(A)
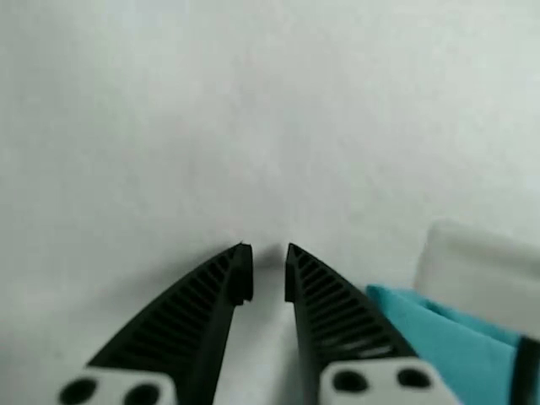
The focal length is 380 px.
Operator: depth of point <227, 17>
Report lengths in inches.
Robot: 5.0
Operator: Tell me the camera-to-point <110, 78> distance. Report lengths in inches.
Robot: 4.9
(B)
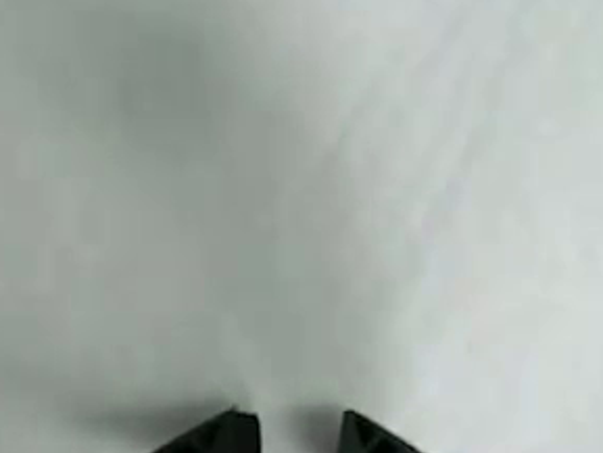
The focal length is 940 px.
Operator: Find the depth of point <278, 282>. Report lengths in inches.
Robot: 5.5
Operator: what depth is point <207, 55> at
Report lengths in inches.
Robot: 5.2
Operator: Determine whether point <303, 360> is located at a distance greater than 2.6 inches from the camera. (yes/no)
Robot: yes
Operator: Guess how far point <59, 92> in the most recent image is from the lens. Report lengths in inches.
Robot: 5.1
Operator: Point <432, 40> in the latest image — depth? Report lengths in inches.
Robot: 5.3
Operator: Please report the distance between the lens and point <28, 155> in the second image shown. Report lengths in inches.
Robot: 5.2
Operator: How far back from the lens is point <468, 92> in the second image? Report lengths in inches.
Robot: 5.4
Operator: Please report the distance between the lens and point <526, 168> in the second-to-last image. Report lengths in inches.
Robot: 5.4
